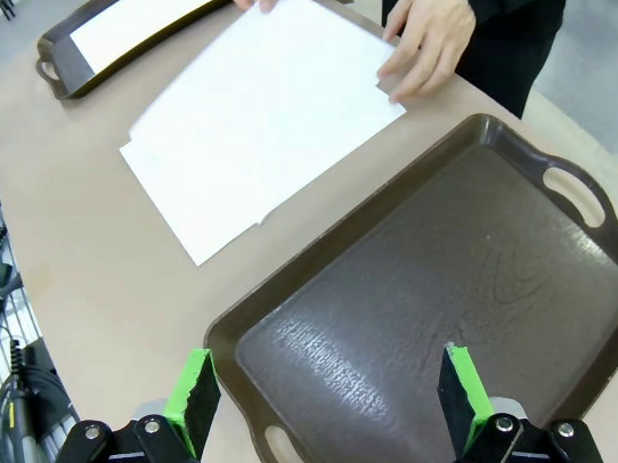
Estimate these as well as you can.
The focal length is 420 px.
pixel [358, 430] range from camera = 32.5 cm
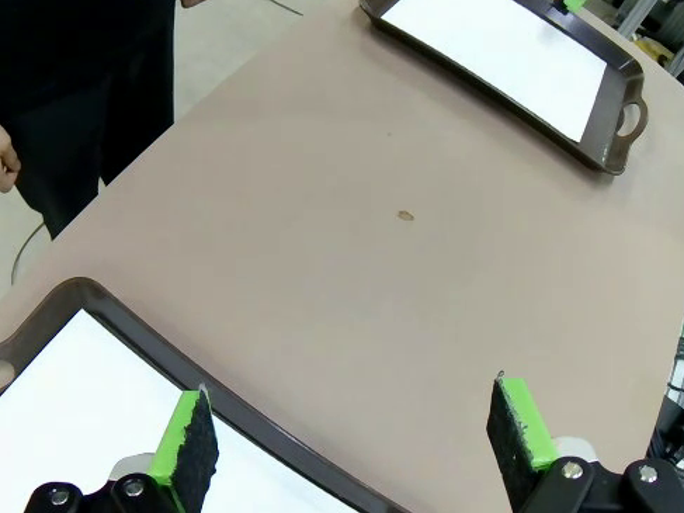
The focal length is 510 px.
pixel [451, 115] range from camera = 56.0 cm
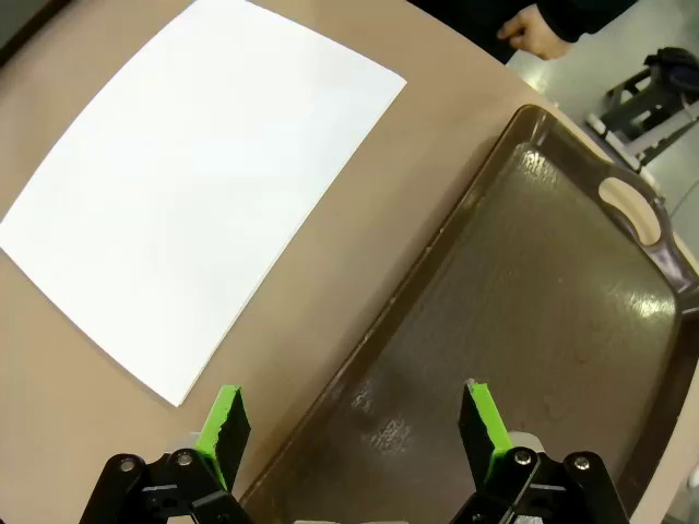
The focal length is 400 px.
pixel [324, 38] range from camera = 29.3 cm
